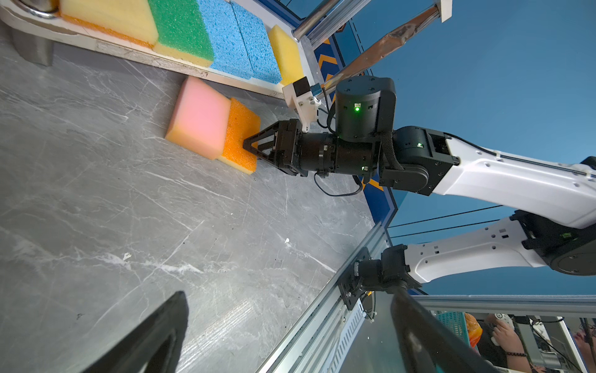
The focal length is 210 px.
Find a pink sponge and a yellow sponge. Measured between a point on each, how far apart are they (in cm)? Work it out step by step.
Pink sponge: pixel (197, 127), depth ≈ 28.9 cm
Yellow sponge: pixel (123, 18), depth ≈ 19.7 cm
Gap across the image ≈ 7.9 cm
Depth gap = 28.9 - 19.7 = 9.2 cm
Distance = √(gap across the image² + depth gap²) = √(7.9² + 9.2²) = 12.1 cm
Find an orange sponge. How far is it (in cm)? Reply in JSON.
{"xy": [243, 123], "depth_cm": 37.3}
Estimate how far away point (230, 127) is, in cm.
34.9
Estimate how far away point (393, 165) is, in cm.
26.2
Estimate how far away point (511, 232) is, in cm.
33.3
